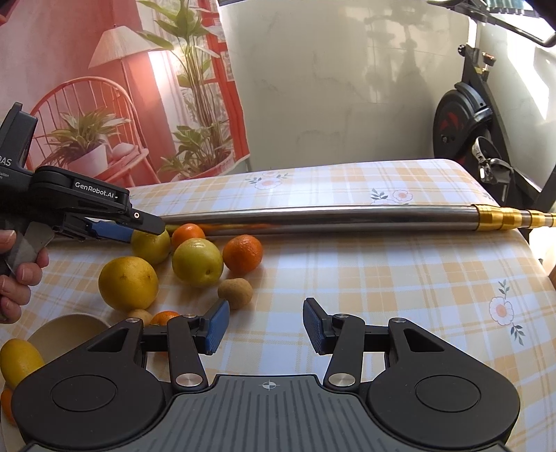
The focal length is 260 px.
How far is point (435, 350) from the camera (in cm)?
6.2
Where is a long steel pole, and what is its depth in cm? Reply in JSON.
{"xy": [330, 217], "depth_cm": 25.0}
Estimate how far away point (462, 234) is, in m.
0.224
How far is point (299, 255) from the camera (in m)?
0.251
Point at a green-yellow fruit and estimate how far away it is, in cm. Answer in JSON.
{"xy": [197, 261], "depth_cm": 21.8}
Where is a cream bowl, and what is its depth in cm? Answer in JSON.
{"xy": [64, 329], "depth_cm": 19.7}
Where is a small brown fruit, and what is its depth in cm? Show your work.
Location: (235, 293)
Edge pixels: (223, 280), (248, 303)
Apparent size = √((248 − 223)² + (303 − 280)²) = 34 px
True size ≈ 2.8 cm
Distance from the camera = focal length × true size / apparent size = 260 × 2.8 / 34 = 21.4 cm
